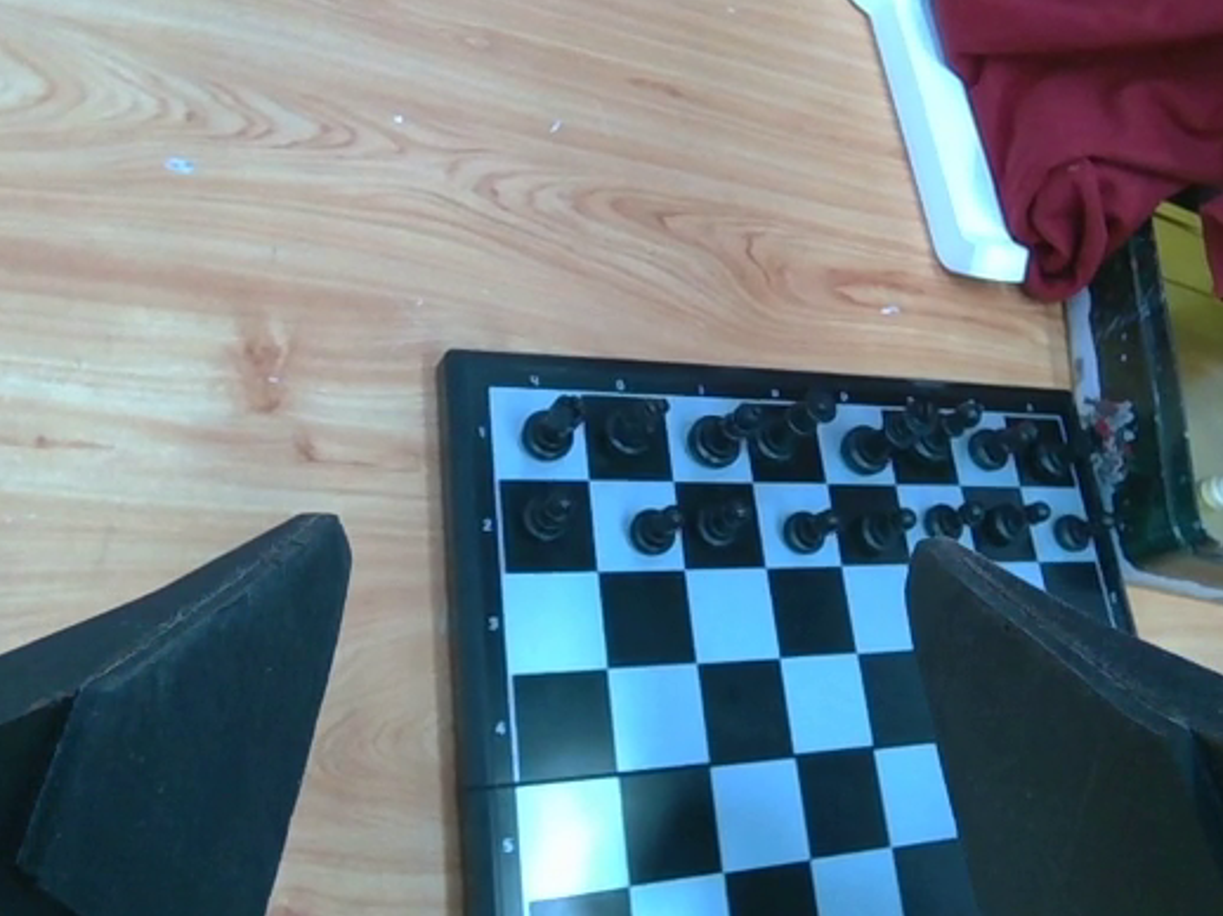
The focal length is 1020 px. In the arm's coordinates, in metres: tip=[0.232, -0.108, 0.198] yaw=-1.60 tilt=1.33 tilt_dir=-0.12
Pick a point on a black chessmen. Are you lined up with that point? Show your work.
Black chessmen: at (548, 426)
Spot straight below the gripper: (397, 731)
Offset right in the image ≈ 0.033 m
Offset up in the image ≈ 0.095 m
Image right, in the arm's axes = (cos(yaw), sin(yaw)) = (cos(-1.60), sin(-1.60)) = (-0.029, -1.000)
Image up, in the arm's axes = (-sin(yaw), cos(yaw)) = (1.000, -0.029)
Move = offset right × image right + offset up × image up = 0.033 × (-0.029, -1.000) + 0.095 × (1.000, -0.029) = (0.094, -0.036) m
Goal = tip + move = (0.232, -0.108) + (0.094, -0.036) = (0.326, -0.144) m
Distance to move = √(0.094² + (-0.036)²) = 0.101 m
Lined up (within 0.02 m)? 0.101 ≥ 0.02, so no
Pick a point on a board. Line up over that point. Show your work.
Board: at (702, 794)
Spot straight below the gripper: (397, 731)
Offset right in the image ≈ 0.095 m
Offset up in the image ≈ -0.013 m
Image right, in the arm's axes = (cos(yaw), sin(yaw)) = (cos(-1.60), sin(-1.60)) = (-0.029, -1.000)
Image up, in the arm's axes = (-sin(yaw), cos(yaw)) = (1.000, -0.029)
Move = offset right × image right + offset up × image up = 0.095 × (-0.029, -1.000) + (-0.013) × (1.000, -0.029) = (-0.016, -0.095) m
Goal = tip + move = (0.232, -0.108) + (-0.016, -0.095) = (0.216, -0.203) m
Distance to move = √((-0.016)² + (-0.095)²) = 0.096 m
Lined up before the move (within 0.02 m)? 0.096 ≥ 0.02, so no
